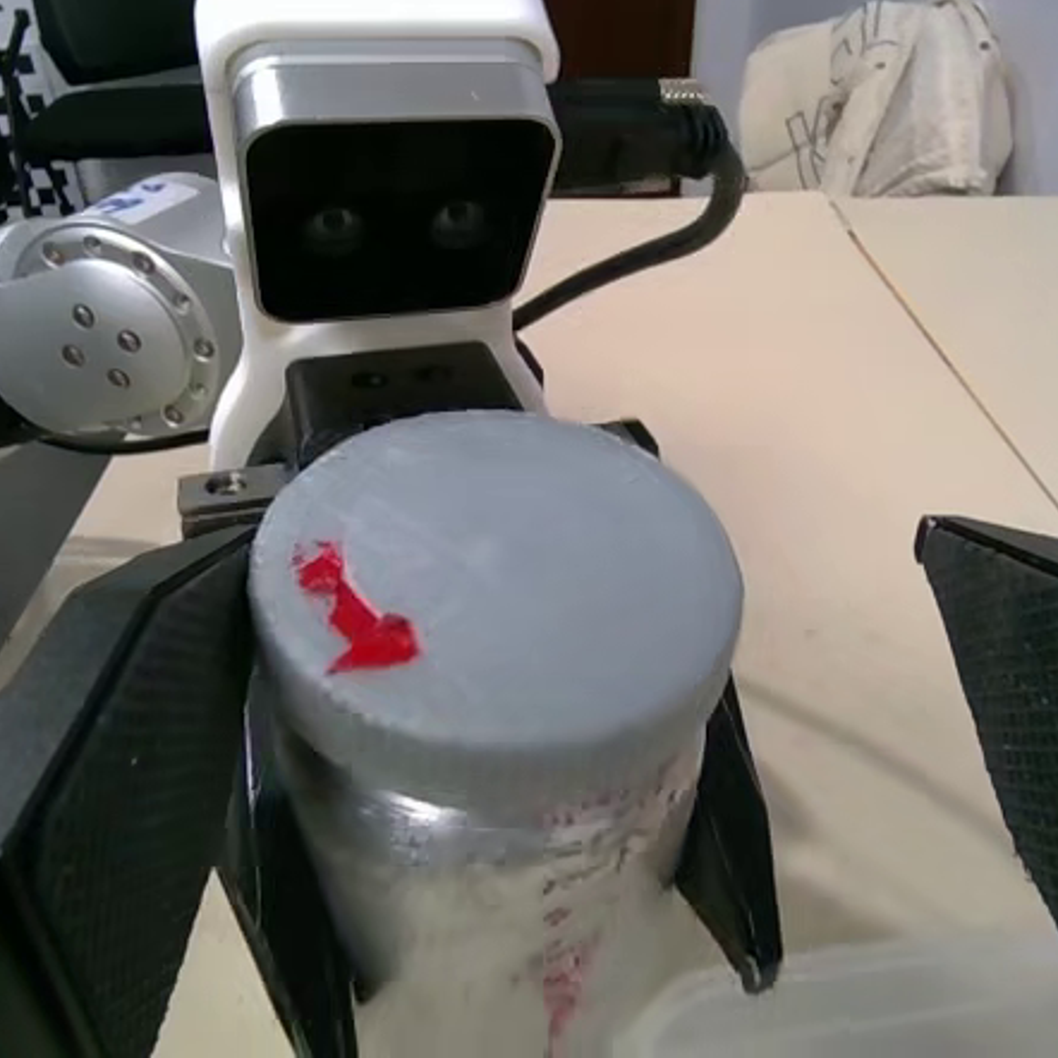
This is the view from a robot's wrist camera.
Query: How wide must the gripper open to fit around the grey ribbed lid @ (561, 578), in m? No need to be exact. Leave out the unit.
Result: 0.04
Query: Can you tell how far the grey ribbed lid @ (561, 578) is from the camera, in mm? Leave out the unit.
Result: 87
